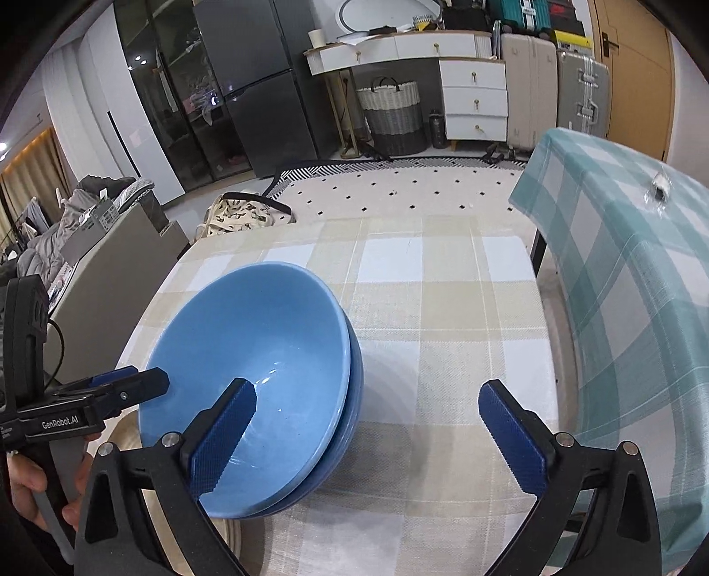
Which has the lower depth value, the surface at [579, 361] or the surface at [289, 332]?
Pretty sure it's the surface at [289, 332].
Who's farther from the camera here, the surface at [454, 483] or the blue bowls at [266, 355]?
Farther: the blue bowls at [266, 355]
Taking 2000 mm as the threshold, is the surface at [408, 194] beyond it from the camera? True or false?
false
